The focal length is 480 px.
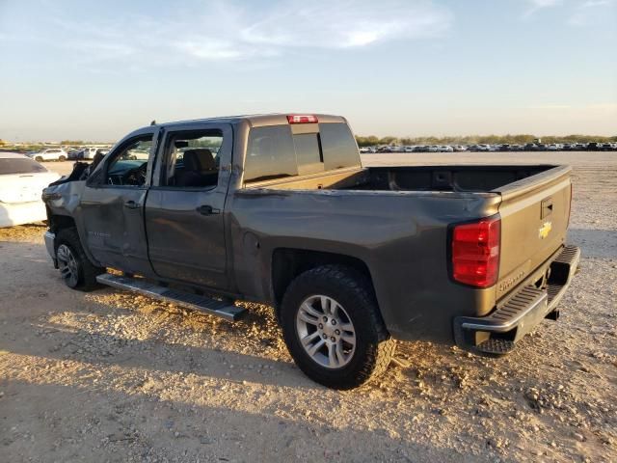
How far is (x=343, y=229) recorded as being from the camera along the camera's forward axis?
10.4 feet

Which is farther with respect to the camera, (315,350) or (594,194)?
(594,194)

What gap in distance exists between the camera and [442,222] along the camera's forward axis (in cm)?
274

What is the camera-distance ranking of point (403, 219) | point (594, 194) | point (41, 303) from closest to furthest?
1. point (403, 219)
2. point (41, 303)
3. point (594, 194)

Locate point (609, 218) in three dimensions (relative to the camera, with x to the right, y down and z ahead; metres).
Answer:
(6.07, -0.26, 9.72)

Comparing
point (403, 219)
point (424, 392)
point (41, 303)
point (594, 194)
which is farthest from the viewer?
point (594, 194)

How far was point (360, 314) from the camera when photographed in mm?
3217

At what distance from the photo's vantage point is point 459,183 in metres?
4.99

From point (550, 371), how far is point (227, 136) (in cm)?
311

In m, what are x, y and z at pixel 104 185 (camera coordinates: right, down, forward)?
(-2.18, -0.49, 5.17)

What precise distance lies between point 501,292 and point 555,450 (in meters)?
0.92

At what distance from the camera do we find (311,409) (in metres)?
3.26

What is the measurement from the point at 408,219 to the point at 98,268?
4.34 meters

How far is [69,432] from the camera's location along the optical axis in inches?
121

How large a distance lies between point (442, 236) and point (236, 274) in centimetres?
185

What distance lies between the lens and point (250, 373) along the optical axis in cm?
376

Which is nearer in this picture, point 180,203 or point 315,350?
point 315,350

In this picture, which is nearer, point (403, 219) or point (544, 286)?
point (403, 219)

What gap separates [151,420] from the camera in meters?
3.18

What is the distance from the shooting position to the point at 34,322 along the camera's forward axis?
4.94m

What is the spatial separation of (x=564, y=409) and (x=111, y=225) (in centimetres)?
441

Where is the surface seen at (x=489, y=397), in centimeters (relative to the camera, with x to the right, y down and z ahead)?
(123, 114, 329)

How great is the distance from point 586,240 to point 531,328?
5548 mm
